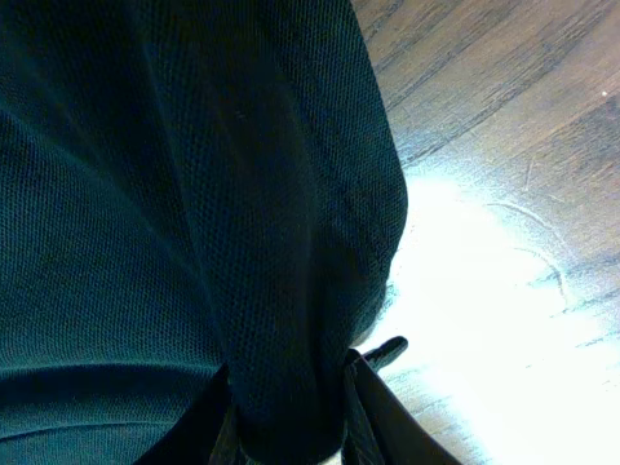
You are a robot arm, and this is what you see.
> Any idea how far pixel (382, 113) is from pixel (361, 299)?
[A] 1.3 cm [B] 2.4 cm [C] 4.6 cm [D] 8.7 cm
C
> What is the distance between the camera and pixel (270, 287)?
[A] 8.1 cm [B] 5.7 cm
A
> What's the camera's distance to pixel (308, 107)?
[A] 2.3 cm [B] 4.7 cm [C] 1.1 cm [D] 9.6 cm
D
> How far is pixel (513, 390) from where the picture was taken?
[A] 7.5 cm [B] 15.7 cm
B
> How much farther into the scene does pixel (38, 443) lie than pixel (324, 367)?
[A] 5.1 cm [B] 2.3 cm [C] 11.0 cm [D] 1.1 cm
A
